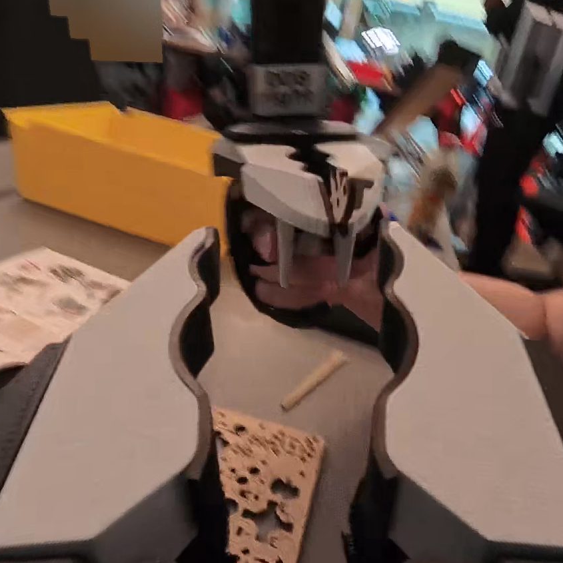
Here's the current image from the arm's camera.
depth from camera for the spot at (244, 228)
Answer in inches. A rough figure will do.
roughly 11 inches
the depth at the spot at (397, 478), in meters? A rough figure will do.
roughly 0.07 meters
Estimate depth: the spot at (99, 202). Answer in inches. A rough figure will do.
roughly 25 inches
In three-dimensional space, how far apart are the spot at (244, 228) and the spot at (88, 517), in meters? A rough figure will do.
roughly 0.22 meters
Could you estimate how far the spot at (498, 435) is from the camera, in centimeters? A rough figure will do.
roughly 7 centimeters
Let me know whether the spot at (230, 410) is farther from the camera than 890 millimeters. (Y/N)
N
